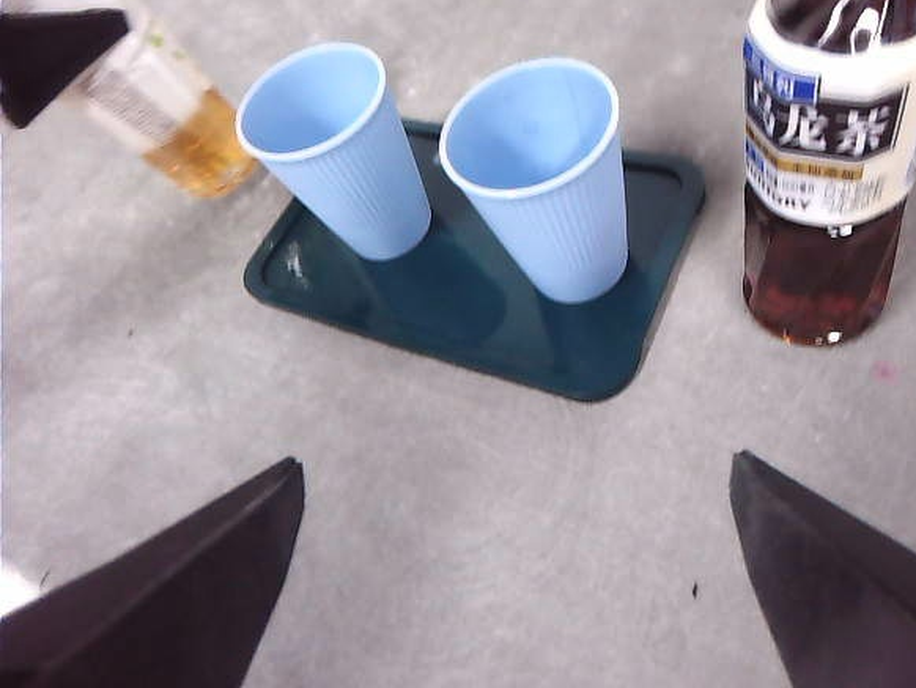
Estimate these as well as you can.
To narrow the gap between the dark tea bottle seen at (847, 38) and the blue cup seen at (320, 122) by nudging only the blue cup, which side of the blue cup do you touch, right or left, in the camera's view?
Left
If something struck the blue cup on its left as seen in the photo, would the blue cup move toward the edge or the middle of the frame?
The middle
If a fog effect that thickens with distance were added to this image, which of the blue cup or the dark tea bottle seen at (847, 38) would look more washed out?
The blue cup
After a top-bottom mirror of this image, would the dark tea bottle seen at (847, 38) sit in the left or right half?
Right
